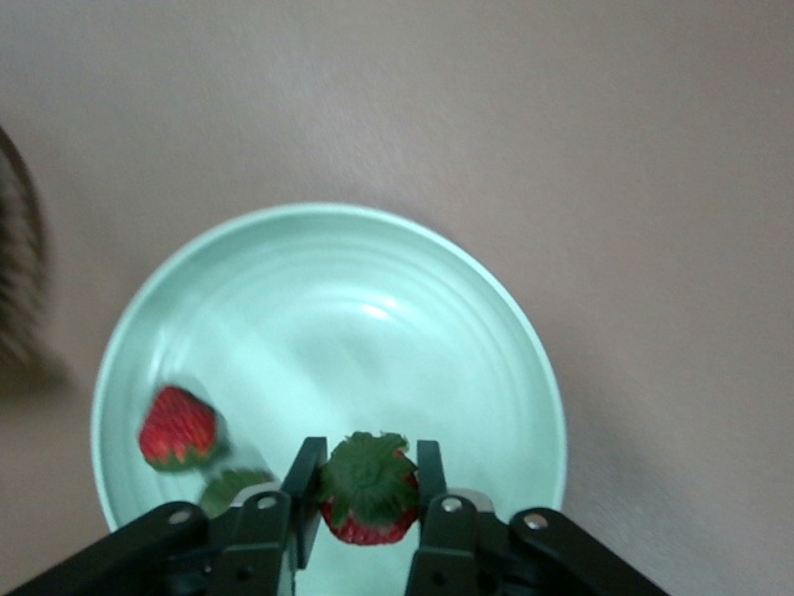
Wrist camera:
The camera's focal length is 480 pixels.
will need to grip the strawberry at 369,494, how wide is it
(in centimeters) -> roughly 2.8 cm
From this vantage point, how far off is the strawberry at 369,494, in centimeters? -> roughly 12.9 cm
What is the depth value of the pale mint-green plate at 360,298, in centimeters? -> roughly 21.6 cm
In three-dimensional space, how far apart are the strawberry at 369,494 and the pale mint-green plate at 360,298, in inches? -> roughly 4.0 in
